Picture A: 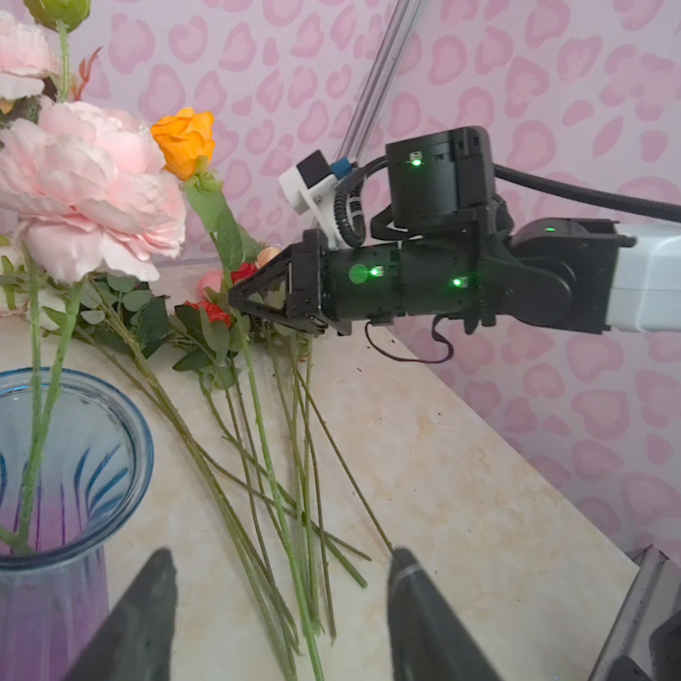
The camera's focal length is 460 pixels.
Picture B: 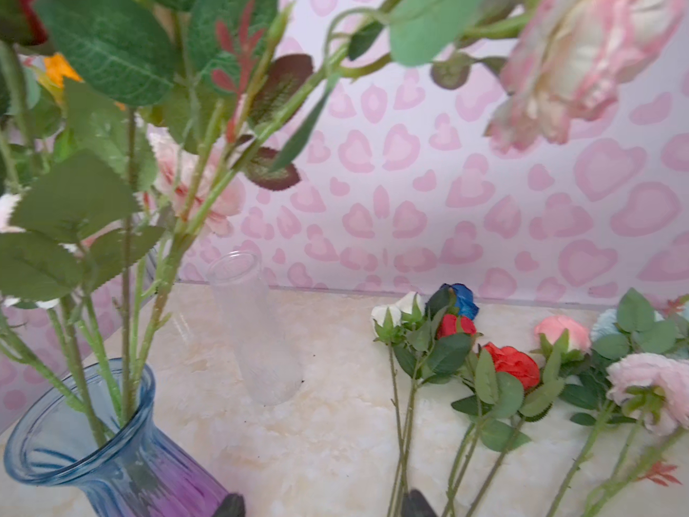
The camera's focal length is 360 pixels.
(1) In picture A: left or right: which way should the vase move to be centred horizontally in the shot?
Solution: Right.
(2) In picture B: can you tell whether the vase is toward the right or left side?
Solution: Left.
